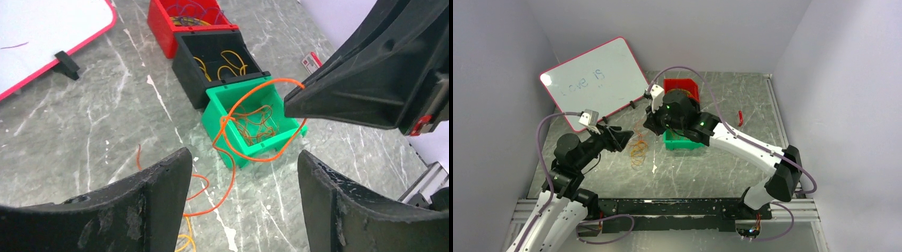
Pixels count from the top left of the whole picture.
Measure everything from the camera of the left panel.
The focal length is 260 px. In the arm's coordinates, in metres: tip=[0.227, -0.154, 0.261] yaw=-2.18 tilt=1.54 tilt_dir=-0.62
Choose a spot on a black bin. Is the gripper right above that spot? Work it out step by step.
Black bin: pixel (199, 79)
Going straight down, the gripper lands at: (162, 242)
Gap right in the image ≈ -0.007 m, ignoring height (the point only appears right of the landing spot because of the viewpoint)
Gap up in the image ≈ 0.221 m
Image right, in the arm's axes = (cos(yaw), sin(yaw)) = (cos(-2.18), sin(-2.18)) = (-0.572, -0.820)
Image up, in the arm's axes = (-sin(yaw), cos(yaw)) = (0.820, -0.572)
Move = gap right · image right + gap up · image up = -0.007 · (-0.572, -0.820) + 0.221 · (0.820, -0.572) = (0.185, -0.121) m
Goal = tip + move = (0.227, -0.154) + (0.185, -0.121) = (0.412, -0.275) m
Length of the move = √(0.185² + (-0.121)²) = 0.221 m
Lined up (within 0.02 m)? 0.221 ≥ 0.02, so no
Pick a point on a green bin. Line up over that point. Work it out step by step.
Green bin: pixel (217, 100)
Going straight down, the gripper lands at: (162, 242)
Gap right in the image ≈ 0.026 m
Gap up in the image ≈ 0.186 m
Image right, in the arm's axes = (cos(yaw), sin(yaw)) = (cos(-2.18), sin(-2.18)) = (-0.572, -0.820)
Image up, in the arm's axes = (-sin(yaw), cos(yaw)) = (0.820, -0.572)
Move = gap right · image right + gap up · image up = 0.026 · (-0.572, -0.820) + 0.186 · (0.820, -0.572) = (0.138, -0.128) m
Goal = tip + move = (0.227, -0.154) + (0.138, -0.128) = (0.365, -0.282) m
Length of the move = √(0.138² + (-0.128)²) = 0.188 m
Already lined up (within 0.02 m)? 0.188 ≥ 0.02, so no
